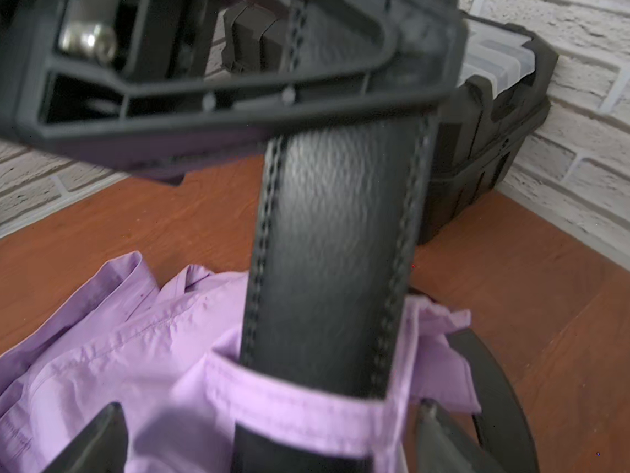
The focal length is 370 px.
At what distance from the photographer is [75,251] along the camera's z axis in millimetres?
465

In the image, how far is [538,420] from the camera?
1.157 ft

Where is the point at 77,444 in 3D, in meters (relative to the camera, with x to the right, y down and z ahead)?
(-0.050, 0.041, 0.076)

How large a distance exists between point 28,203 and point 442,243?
0.625 m

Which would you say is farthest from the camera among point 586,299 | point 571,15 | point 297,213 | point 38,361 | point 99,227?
point 99,227

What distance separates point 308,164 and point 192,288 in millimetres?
356

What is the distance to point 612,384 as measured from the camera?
1.229ft

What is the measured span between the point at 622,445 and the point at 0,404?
0.522 meters

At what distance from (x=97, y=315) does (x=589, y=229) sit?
0.571 metres

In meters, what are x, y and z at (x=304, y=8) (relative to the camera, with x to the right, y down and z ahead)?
(-0.003, -0.048, 0.080)

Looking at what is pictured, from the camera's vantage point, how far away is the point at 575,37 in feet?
1.300

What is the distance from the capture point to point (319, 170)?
0.279 ft

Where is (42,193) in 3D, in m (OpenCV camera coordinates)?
(-0.449, -0.066, 0.559)

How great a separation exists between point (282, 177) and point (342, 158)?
1.4 centimetres

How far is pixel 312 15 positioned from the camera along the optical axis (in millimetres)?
80

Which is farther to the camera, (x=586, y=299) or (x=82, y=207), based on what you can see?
(x=82, y=207)

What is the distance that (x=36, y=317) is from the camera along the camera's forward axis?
15.94 inches

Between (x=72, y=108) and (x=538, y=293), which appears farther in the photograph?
(x=538, y=293)

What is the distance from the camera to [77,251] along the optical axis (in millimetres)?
465

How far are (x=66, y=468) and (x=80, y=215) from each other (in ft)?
1.721

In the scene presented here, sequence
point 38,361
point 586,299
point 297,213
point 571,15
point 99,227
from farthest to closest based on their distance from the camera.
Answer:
point 99,227
point 586,299
point 571,15
point 38,361
point 297,213

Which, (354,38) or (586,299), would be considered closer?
(354,38)

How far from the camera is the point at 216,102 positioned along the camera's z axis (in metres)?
0.074
